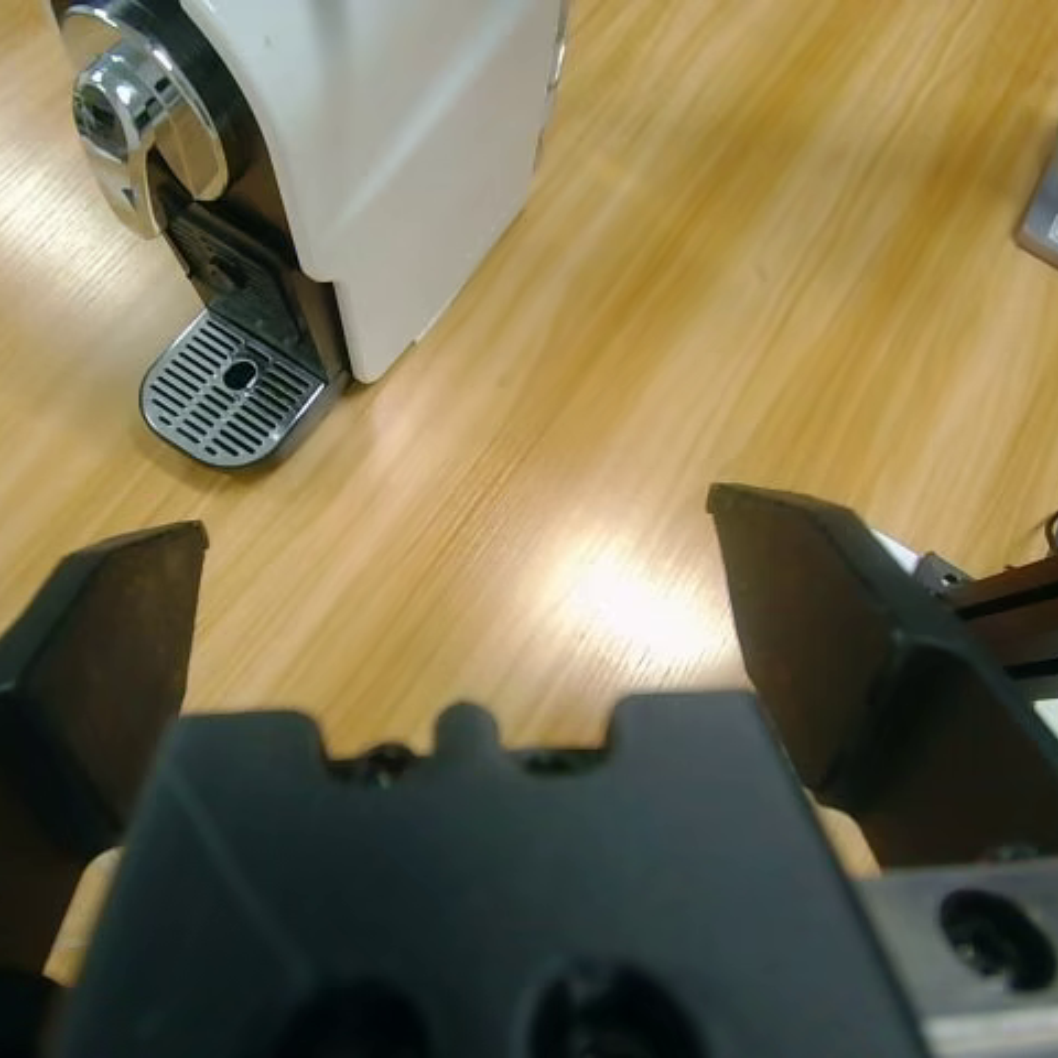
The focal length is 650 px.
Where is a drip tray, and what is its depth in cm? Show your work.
Pixel: (225, 395)
Edge pixels: (156, 362), (300, 434)
Span in pixels = √((300 − 156)² + (434 − 362)²) = 161 px
Physical span ≈ 8.8 cm
Distance = focal length × physical span ÷ span in pixels = 650 × 8.8 ÷ 161 = 35.5 cm
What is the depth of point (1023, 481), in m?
0.39
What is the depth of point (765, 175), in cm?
44.1
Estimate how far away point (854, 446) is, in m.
0.39
